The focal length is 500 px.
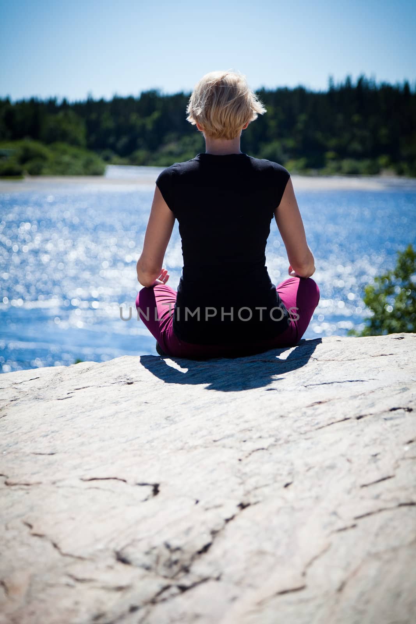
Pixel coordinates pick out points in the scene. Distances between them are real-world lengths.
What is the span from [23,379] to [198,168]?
1704mm

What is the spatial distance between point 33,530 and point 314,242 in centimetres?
2725

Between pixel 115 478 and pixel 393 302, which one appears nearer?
pixel 115 478

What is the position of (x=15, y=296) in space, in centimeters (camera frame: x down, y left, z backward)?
(-47, 593, -1553)

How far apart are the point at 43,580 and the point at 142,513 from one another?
0.33 meters

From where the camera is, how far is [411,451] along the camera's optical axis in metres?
1.70

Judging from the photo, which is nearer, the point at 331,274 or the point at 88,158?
the point at 331,274

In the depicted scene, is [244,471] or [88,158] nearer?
[244,471]

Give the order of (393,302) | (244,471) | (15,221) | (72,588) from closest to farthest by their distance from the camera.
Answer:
(72,588) < (244,471) < (393,302) < (15,221)

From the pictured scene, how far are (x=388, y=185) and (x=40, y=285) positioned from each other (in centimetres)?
5582

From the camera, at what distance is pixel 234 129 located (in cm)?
254

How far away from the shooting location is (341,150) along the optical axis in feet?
243

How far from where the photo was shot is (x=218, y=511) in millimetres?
1562

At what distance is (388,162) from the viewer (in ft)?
236

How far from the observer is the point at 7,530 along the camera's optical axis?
165cm

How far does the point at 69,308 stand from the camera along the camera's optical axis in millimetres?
14484

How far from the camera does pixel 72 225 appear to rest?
33375mm

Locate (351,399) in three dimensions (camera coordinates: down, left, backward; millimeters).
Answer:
(365, -600, -2107)

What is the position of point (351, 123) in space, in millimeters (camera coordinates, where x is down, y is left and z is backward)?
(-29832, -22659, -79562)

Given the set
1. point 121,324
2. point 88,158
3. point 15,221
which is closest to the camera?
point 121,324

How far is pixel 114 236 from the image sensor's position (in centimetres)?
2939

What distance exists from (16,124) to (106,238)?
204ft

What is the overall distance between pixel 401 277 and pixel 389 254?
1860 centimetres
